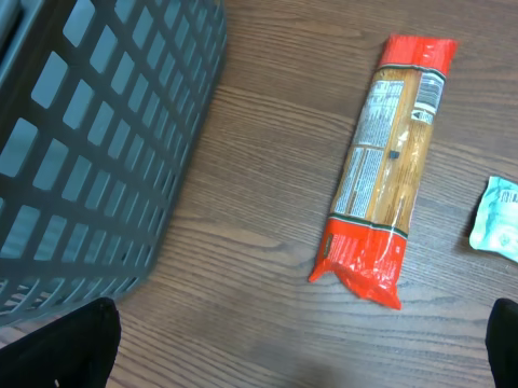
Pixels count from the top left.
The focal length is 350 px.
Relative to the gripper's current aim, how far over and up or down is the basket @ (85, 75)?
4.4 inches to the left, 1.9 inches up
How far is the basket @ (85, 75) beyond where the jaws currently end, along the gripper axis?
Around 4.8 inches
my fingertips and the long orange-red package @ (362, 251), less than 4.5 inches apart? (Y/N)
N
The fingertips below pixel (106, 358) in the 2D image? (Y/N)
N
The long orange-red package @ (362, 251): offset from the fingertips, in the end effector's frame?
2.4 inches to the right, 4.7 inches down, 7.8 inches forward
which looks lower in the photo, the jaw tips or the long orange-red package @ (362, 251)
The jaw tips
